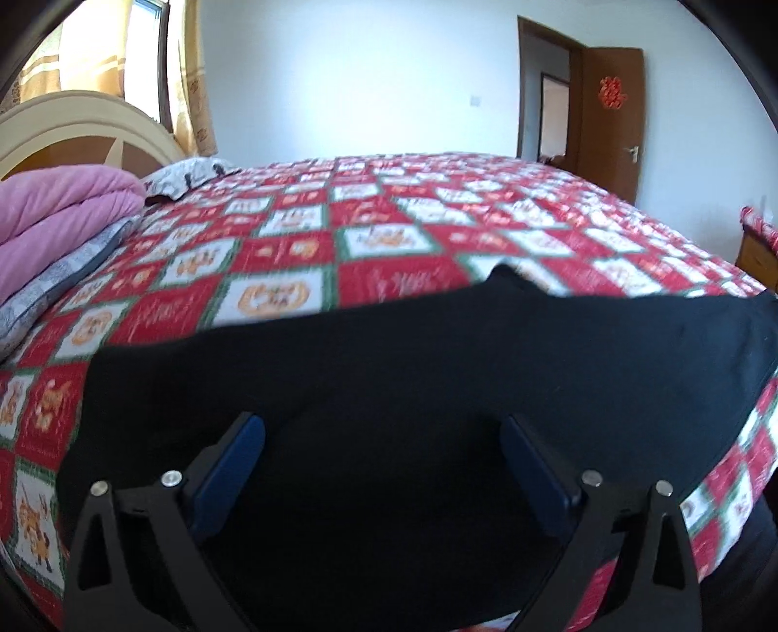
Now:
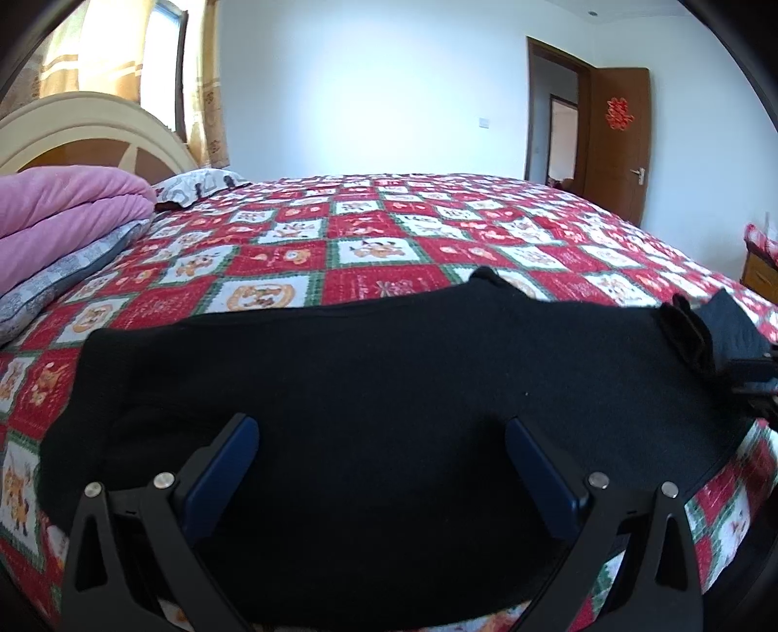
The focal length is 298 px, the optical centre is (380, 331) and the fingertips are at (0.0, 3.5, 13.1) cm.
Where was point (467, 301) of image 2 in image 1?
[489, 300]
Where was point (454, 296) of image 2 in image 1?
[476, 295]
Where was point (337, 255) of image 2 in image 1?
[346, 246]
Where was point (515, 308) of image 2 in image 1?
[534, 306]
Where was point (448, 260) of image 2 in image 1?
[459, 248]
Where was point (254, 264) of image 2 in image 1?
[259, 260]
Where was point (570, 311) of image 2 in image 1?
[588, 304]
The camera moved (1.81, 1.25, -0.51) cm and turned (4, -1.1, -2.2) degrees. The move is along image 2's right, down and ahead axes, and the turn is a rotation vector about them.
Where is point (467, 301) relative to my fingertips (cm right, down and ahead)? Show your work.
Match in image 1: (489, 300)
Lens distortion: too large to triangulate
Depth ≈ 16.0 cm
Right of the camera ≈ 4.8 cm
Down from the camera ≈ -1.7 cm
From the fingertips = (right, down, depth) - fingertips = (4.8, -1.7, 16.0) - (0.0, 3.5, 13.1) = (4.8, -5.2, 2.9) cm
Would the fingertips close on that exact spot? no
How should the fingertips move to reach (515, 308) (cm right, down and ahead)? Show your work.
Match in image 1: (534, 306)
Lens distortion: too large to triangulate
Depth ≈ 15.8 cm
Right of the camera ≈ 7.7 cm
Down from the camera ≈ -1.3 cm
From the fingertips = (right, down, depth) - fingertips = (7.7, -1.3, 15.8) - (0.0, 3.5, 13.1) = (7.7, -4.8, 2.7) cm
Would the fingertips close on that exact spot? no
